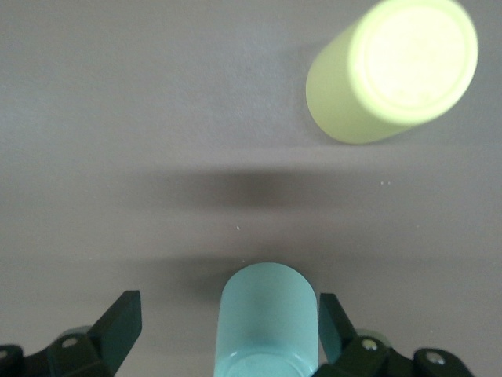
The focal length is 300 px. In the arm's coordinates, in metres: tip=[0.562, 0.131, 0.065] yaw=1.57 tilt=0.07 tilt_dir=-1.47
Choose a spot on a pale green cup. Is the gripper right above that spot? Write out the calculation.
Pale green cup: pixel (267, 318)
Going straight down, the gripper lands at: (244, 255)
Error right in the picture ≈ 0.018 m
Error up in the picture ≈ -0.017 m
Picture right, in the arm's axes = (cos(yaw), sin(yaw)) = (cos(1.57), sin(1.57)) = (0.001, 1.000)
Picture up, in the arm's axes = (-sin(yaw), cos(yaw)) = (-1.000, 0.001)
Move = error right × picture right + error up × picture up = 0.018 × (0.001, 1.000) + (-0.017) × (-1.000, 0.001) = (0.017, 0.018) m
New position = tip + move = (0.562, 0.131) + (0.017, 0.018) = (0.579, 0.149) m
Length of the move = √(0.017² + 0.018²) = 0.025 m
Lined up (within 0.02 m)? 0.025 ≥ 0.02, so no
